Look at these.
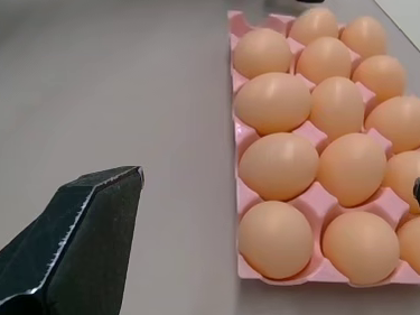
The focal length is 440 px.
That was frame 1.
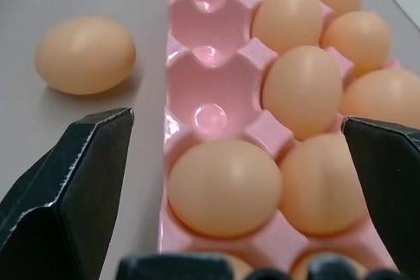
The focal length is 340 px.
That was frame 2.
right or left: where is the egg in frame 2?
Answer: Left
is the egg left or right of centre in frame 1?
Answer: Right
